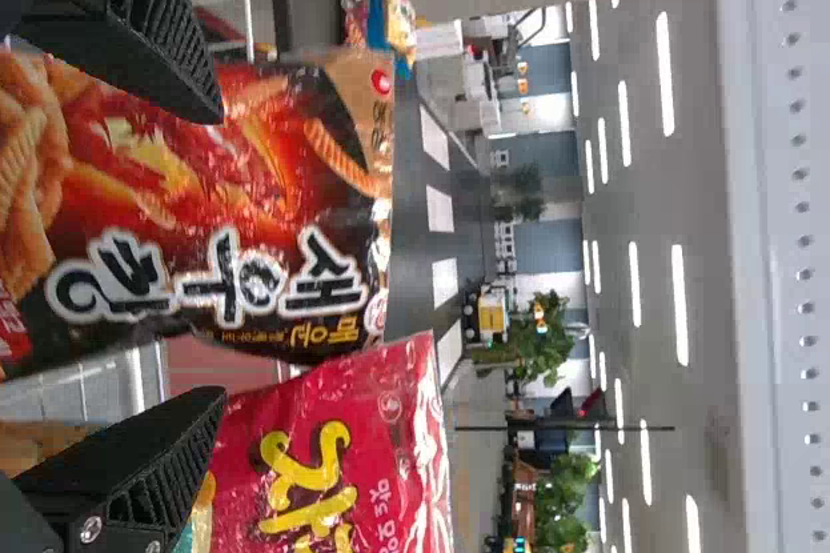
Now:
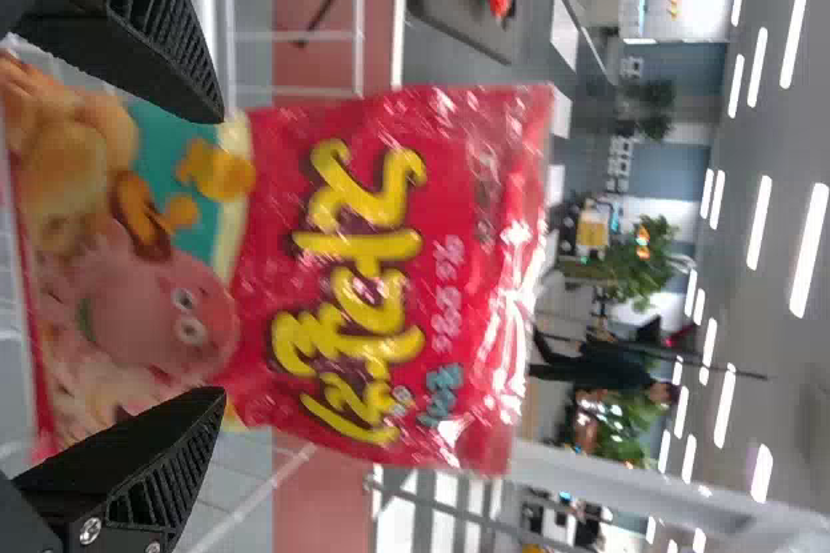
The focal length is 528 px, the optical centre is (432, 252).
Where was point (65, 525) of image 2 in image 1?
on the gripper
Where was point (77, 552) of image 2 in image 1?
on the gripper
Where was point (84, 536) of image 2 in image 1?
on the gripper
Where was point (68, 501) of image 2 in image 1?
on the gripper
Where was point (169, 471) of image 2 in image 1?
on the gripper
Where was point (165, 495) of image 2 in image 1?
on the gripper
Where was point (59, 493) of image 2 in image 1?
on the gripper
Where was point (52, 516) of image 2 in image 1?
on the gripper
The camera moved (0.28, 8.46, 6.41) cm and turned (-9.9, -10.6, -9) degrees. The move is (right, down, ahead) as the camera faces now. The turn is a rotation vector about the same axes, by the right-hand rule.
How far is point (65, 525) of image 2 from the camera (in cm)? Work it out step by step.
Match in image 1: it moves with the camera, so can't triangulate
Depth by eye ≈ 8.7 cm
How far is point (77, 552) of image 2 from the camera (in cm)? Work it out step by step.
Match in image 1: it moves with the camera, so can't triangulate
Depth by eye ≈ 8.9 cm
